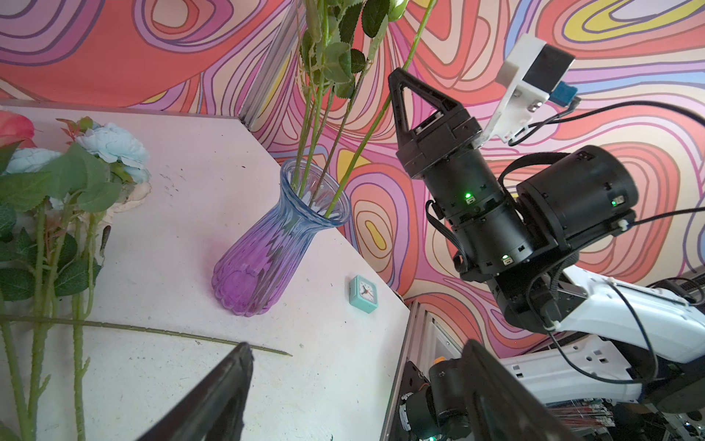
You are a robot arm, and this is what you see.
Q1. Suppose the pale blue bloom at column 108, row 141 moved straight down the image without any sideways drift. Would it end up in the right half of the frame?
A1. No

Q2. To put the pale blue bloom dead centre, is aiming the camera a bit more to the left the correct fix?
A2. Yes

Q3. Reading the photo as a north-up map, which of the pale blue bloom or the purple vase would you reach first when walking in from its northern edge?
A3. The pale blue bloom

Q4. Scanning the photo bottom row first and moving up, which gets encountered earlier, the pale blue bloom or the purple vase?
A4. The purple vase

